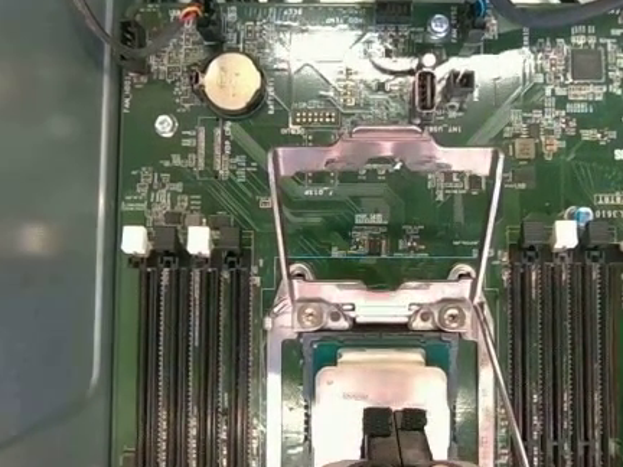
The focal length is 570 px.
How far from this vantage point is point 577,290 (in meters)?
0.18

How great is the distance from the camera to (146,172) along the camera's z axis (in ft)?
0.66

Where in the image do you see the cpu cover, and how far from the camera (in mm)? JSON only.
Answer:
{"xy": [335, 157], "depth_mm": 186}

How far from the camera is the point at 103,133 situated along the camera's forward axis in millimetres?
197

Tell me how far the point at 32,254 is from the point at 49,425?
0.163 ft

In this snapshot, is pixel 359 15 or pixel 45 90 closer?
pixel 45 90

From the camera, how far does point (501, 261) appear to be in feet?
0.62

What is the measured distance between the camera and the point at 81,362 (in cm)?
18.7

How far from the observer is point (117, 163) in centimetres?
20.3

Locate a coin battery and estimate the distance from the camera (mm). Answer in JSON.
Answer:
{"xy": [232, 81], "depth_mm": 194}

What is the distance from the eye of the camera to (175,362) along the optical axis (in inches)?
7.76

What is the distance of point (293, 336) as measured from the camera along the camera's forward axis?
7.58 inches

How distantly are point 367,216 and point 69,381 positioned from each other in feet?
0.34

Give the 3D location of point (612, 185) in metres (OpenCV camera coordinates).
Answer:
(0.103, -0.016, 0.187)

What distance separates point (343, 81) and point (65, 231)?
10.1cm

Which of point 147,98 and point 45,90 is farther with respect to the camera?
point 147,98

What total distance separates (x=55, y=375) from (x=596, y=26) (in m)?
0.21

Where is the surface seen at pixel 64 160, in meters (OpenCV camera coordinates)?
(-0.072, -0.021, 0.173)
